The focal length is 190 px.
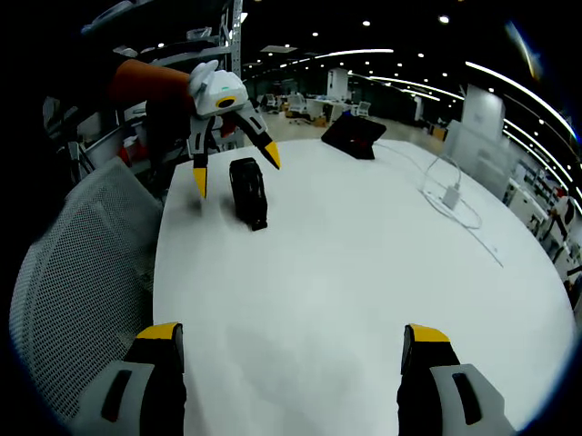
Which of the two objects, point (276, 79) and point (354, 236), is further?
point (276, 79)

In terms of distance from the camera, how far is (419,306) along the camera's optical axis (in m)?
0.186

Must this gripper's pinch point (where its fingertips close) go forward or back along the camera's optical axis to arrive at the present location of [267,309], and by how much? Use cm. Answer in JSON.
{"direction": "forward", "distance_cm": 6.5}

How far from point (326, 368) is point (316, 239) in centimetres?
17.2

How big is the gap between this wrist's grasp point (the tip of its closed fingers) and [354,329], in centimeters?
8.5

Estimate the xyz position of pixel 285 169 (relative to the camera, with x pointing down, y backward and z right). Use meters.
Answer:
(-0.148, -0.442, -0.019)

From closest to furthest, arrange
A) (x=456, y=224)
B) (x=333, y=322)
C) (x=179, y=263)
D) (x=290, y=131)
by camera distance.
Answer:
(x=333, y=322) < (x=179, y=263) < (x=456, y=224) < (x=290, y=131)

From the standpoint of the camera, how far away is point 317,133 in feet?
10.059

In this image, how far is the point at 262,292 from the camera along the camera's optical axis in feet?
0.675

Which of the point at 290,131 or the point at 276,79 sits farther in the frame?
the point at 276,79

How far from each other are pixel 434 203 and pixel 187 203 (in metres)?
0.545

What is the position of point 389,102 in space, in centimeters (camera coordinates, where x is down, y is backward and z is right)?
(-360.9, -398.4, 269.2)

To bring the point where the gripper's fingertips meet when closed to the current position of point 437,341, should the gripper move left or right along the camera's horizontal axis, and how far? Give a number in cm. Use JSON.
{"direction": "right", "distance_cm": 7.1}

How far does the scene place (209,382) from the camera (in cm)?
12.5

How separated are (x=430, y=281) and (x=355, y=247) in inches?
4.88

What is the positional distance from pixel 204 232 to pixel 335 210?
8.61 inches

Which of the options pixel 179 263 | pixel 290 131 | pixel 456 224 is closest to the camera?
pixel 179 263

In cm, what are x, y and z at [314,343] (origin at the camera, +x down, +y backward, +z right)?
(10.9, -16.3, 2.0)

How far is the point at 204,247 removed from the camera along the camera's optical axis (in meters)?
0.255

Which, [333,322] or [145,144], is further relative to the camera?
[145,144]

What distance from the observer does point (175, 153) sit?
0.946m

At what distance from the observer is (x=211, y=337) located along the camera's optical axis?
16.1 centimetres

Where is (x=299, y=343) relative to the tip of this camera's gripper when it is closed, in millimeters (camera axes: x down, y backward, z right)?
(47, -38, 2)

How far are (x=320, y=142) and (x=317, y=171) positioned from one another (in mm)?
259

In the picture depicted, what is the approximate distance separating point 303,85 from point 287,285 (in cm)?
574.2

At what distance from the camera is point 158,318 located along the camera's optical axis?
0.166 metres

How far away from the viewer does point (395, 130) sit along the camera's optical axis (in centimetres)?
344.4
